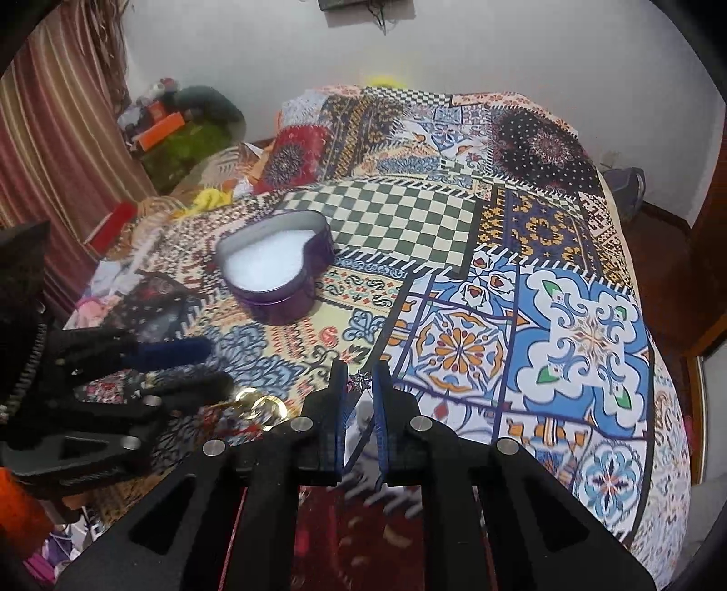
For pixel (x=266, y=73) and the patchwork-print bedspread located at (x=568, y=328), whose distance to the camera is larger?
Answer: Pixel (x=266, y=73)
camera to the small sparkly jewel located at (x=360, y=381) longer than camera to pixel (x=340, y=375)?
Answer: Yes
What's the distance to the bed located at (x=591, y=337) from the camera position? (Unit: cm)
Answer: 14.6 cm
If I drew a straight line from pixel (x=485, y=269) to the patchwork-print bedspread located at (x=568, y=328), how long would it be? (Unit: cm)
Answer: 8.1 cm
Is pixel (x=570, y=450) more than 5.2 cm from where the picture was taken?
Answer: Yes
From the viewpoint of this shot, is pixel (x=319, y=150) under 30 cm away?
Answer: No
